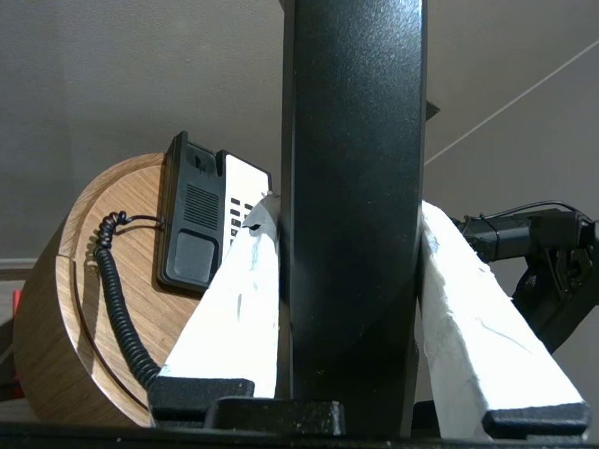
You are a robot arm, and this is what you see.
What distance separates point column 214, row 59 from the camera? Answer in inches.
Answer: roughly 21.9 in
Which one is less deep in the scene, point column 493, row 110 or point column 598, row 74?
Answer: point column 598, row 74
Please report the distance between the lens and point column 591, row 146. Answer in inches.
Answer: roughly 33.9 in
